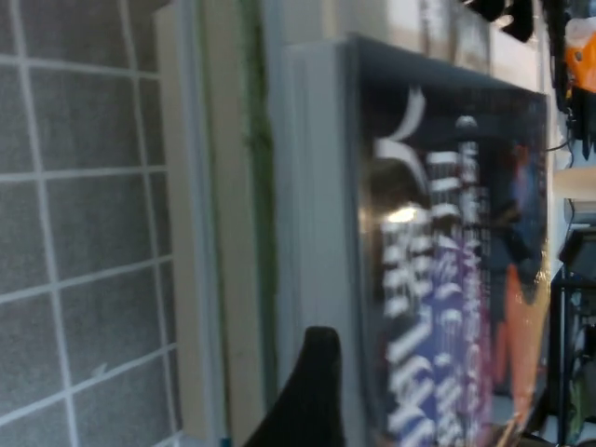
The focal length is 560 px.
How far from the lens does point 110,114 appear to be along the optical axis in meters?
0.226

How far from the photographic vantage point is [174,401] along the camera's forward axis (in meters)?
0.251

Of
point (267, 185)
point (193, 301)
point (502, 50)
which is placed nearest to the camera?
point (267, 185)

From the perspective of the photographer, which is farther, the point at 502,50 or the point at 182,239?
the point at 502,50

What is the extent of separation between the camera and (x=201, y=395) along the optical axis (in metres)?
0.248

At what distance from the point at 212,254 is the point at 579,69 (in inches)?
42.09

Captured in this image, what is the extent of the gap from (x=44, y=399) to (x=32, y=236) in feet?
0.188

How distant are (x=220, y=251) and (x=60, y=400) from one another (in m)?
0.078

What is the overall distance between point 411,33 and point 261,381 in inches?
5.51

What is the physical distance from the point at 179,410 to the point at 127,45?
0.159 metres

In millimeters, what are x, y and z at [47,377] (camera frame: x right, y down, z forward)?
(-87, 52, 200)

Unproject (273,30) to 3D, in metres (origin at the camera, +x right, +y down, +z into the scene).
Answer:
(-0.007, -0.069, 0.195)

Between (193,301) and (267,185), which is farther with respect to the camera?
(193,301)

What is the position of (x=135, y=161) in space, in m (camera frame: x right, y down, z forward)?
(-0.066, -0.029, 0.236)

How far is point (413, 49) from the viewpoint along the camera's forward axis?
212 mm

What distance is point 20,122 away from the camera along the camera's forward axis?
19.5cm

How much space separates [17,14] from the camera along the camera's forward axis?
196 mm

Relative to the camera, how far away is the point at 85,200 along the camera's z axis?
0.704 feet

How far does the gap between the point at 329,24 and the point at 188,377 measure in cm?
15.9

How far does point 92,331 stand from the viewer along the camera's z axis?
216mm

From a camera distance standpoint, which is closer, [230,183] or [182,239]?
[230,183]

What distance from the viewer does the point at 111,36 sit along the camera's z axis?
22.8 centimetres

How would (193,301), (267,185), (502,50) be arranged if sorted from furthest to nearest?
(502,50), (193,301), (267,185)
